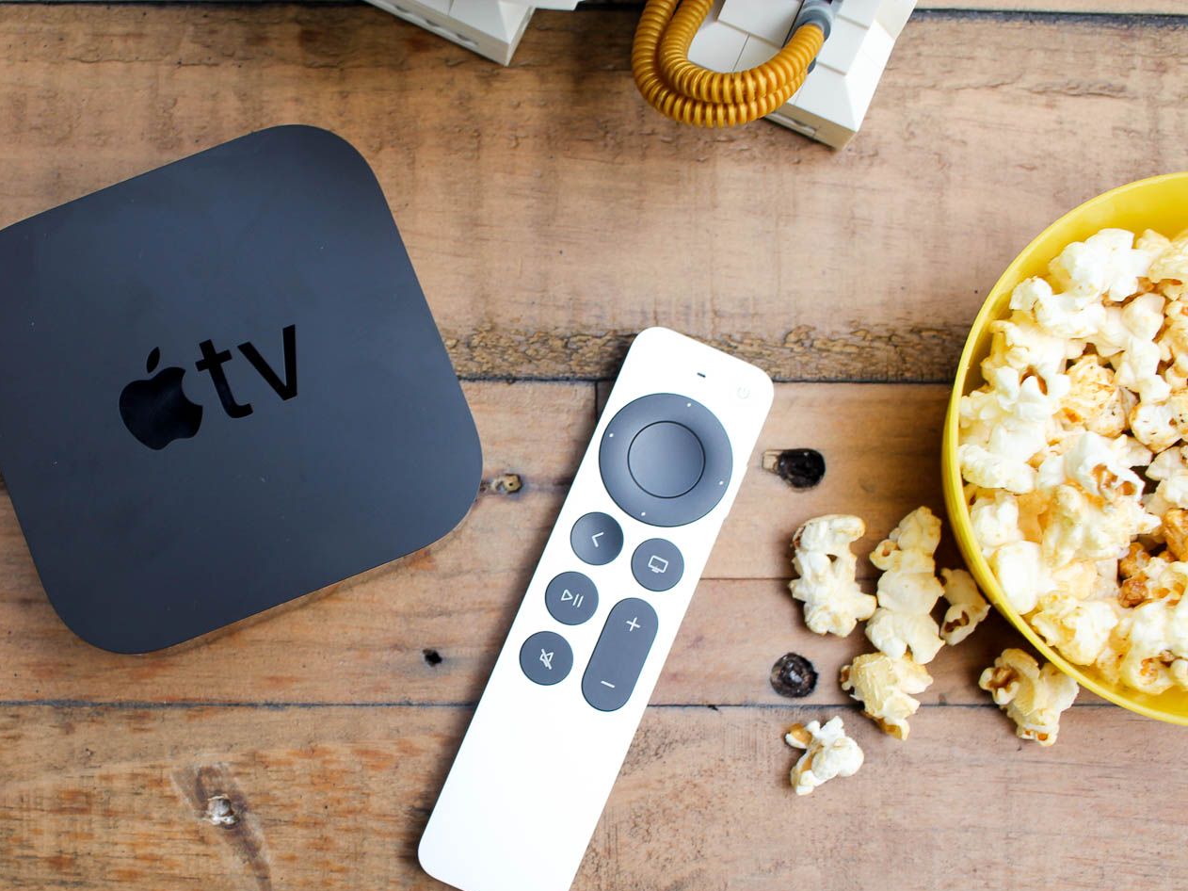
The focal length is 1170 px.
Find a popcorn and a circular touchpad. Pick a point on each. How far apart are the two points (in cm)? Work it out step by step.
Popcorn: at (907, 590), depth ≈ 26.0 cm
Circular touchpad: at (666, 460), depth ≈ 26.3 cm
Difference in the image plane ≈ 6.0 cm
Depth difference = 26.3 − 26.0 = 0.3 cm
Total distance = √(difference in the image plane² + depth difference²) = √(6.0² + 0.3²) = 6.0 cm
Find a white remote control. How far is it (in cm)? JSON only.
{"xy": [597, 623], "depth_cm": 26.0}
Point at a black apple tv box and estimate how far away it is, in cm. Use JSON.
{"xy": [216, 389], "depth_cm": 25.6}
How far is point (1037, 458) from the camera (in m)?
0.244
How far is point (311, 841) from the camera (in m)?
0.265
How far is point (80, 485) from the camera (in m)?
0.255
